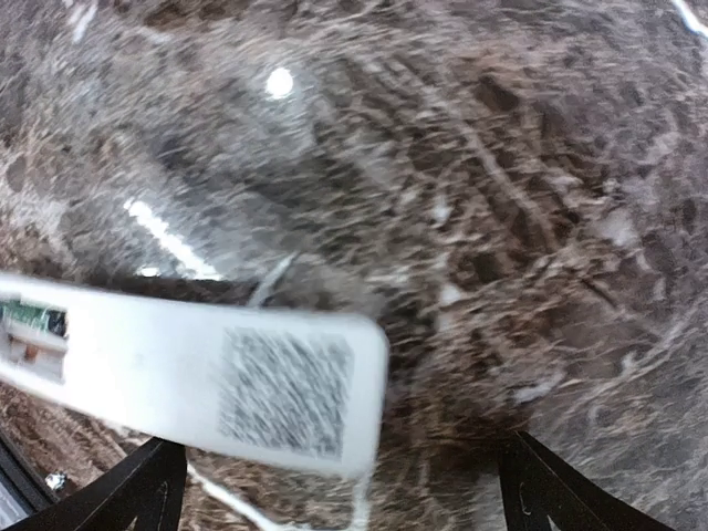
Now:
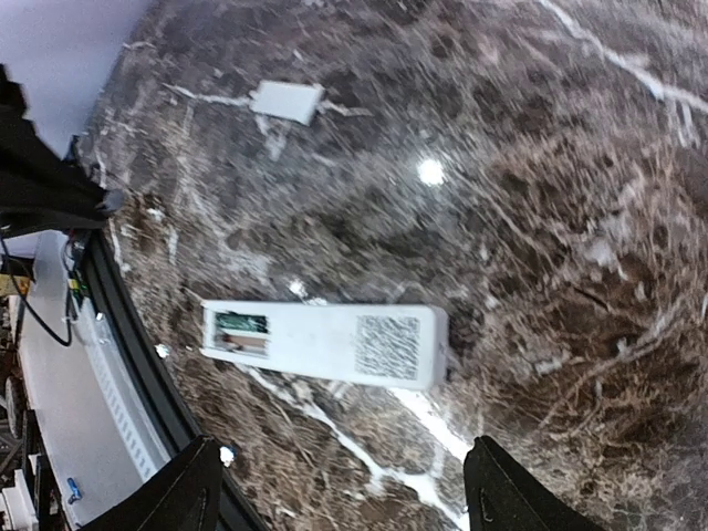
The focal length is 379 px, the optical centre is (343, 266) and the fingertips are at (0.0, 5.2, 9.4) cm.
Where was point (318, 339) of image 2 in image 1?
[149, 364]
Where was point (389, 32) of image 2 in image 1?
out of view
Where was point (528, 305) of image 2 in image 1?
[511, 302]
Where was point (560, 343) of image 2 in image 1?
[552, 359]
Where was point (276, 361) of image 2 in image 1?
[74, 394]
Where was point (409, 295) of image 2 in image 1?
[298, 277]
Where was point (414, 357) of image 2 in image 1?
[337, 418]
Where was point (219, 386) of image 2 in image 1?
[27, 400]
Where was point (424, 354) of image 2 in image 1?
[358, 413]
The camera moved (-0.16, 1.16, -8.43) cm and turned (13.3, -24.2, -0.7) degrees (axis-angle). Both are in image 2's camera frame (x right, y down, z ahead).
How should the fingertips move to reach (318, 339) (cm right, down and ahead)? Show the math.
Same point in image 1: (149, 364)
Lens distortion: large, but it has little effect on this depth
Without the rotation = (149, 364) rotated by (-13.3, 24.2, 0.7) degrees = (315, 447)
Shift in y = 447 - 339 = 108 px
Pixels from centre = 447 - 266 = 181 px
Depth = (focal length × move down - pixels from centre × move ahead) / shift = (379 × 1.16 - 181 × (-8.43)) / 108 = (439.64 - (-1525.83)) / 108 = 1965.47 / 108 = 18.2 cm
Right of the camera = (x - centre x) × depth / focal length = (318 - 343) × 18.2 / 379 = -1.2 cm
Down from the camera = (y - centre y) × depth / focal length = (339 - 266) × 18.2 / 379 = 3.5 cm
From the fingertips = (right, down, depth) - fingertips = (-1.2, 3.5, 18.2) - (0.0, 5.2, 9.4) = (-1.2, -1.7, 8.8) cm
Is that point where the fingertips would close? no
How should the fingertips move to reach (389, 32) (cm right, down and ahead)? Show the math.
Same point in image 1: out of view, so can't triangulate
Estimated depth ≈ 19.7 cm
Right of the camera ≈ 2.8 cm
Down from the camera ≈ -14.0 cm
From the fingertips = (right, down, depth) - fingertips = (2.8, -14.0, 19.7) - (0.0, 5.2, 9.4) = (2.8, -19.2, 10.3) cm
Is that point where the fingertips would close? no
